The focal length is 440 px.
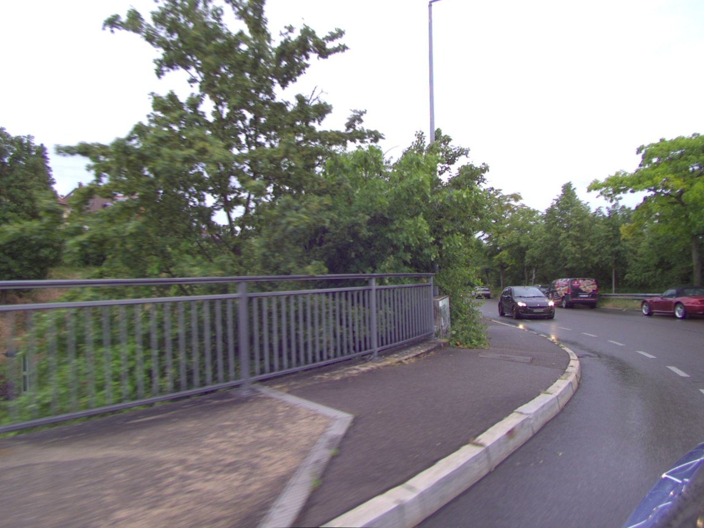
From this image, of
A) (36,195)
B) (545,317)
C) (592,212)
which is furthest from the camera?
(592,212)

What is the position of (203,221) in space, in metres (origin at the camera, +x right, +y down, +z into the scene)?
(-2.23, -0.62, 6.43)

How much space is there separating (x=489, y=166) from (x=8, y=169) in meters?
34.8

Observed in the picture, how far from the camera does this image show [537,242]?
4237 cm

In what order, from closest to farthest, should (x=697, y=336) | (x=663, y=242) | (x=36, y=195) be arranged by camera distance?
(x=36, y=195) < (x=697, y=336) < (x=663, y=242)

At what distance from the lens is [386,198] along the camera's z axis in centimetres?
854

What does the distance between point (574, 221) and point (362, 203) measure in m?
31.6

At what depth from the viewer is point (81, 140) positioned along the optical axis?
518 cm

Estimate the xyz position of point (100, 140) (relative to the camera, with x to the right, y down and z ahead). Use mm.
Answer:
(-3199, -1513, 5366)

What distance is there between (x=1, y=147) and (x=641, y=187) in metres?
37.9

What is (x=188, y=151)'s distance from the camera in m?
4.95

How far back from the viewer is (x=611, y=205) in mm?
29148

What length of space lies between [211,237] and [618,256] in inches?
1115

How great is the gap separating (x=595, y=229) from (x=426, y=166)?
95.2 ft

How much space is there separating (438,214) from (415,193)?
5.45 ft

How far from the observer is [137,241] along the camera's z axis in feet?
18.0

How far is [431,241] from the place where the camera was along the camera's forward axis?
9157mm

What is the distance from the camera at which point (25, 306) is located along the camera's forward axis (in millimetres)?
3202

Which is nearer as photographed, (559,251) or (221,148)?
(221,148)

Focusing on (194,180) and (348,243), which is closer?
(194,180)

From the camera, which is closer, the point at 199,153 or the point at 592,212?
the point at 199,153

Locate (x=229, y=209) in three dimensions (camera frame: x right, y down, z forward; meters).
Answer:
(-2.29, -0.99, 8.06)

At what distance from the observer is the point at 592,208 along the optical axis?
3330 cm
